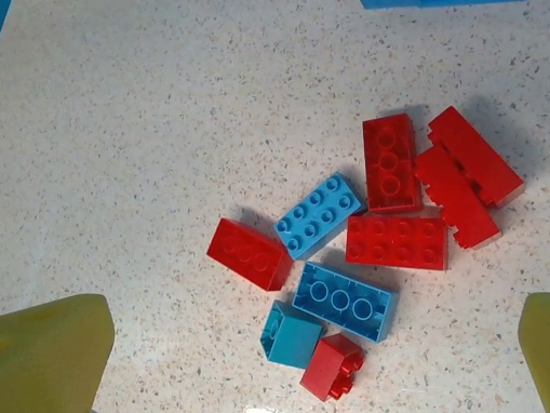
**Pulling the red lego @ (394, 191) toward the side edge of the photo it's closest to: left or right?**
right

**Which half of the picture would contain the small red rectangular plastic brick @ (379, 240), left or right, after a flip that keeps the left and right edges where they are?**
right

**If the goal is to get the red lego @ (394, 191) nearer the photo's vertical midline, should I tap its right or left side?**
right

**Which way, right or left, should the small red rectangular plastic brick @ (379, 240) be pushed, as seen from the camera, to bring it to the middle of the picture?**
left

